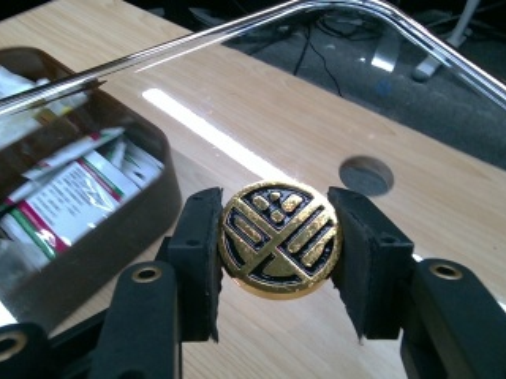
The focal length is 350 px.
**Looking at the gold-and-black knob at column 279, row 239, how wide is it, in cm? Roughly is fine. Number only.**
3

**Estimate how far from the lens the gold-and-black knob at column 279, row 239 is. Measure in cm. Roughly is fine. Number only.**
8

